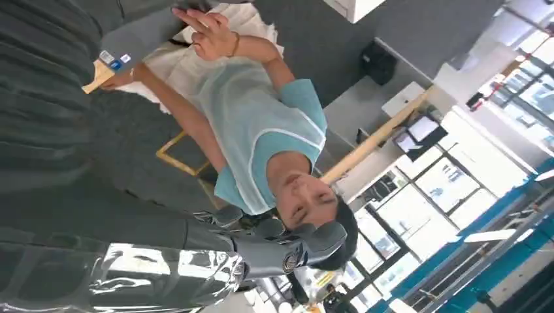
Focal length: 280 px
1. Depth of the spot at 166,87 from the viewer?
84.9 cm
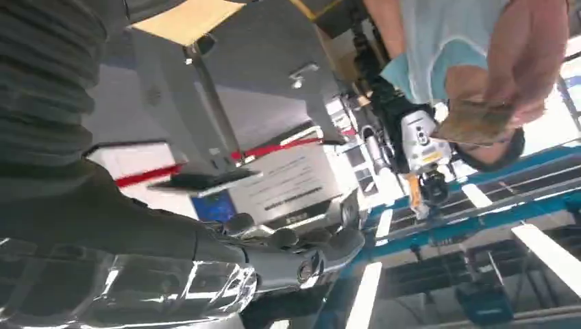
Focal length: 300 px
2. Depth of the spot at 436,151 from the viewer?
192.2 cm
